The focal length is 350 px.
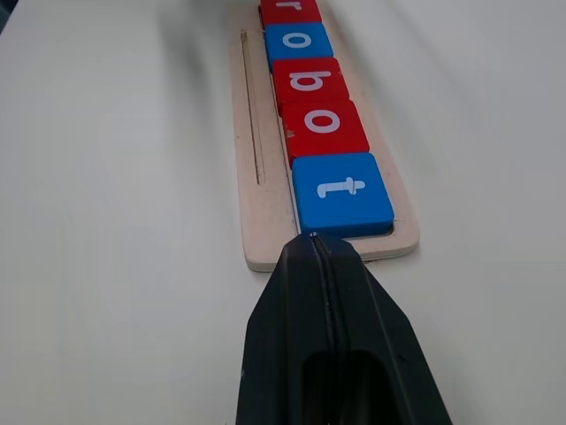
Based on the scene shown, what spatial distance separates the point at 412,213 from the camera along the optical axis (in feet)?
0.43

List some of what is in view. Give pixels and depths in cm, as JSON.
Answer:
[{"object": "wooden tray", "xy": [265, 226], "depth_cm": 12.7}]

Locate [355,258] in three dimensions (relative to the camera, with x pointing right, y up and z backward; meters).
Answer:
(0.016, -0.010, -0.074)

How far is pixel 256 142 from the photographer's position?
0.15m

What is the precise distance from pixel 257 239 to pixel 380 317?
2.62 inches

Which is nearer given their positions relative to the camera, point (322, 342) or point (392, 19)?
point (322, 342)

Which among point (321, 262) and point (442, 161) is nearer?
point (321, 262)

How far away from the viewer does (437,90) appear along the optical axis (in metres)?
0.18

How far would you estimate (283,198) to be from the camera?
0.13 meters

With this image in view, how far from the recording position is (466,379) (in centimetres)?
10.8

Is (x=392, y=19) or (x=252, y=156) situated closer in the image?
(x=252, y=156)

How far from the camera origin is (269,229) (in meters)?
0.13

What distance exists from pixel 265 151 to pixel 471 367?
0.11 meters

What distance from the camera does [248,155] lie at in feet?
0.48

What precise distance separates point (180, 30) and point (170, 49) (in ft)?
0.06

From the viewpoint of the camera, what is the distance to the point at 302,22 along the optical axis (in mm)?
189

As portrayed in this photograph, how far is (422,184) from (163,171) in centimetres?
11.1

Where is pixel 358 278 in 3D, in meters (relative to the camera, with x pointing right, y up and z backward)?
(0.016, -0.013, -0.069)
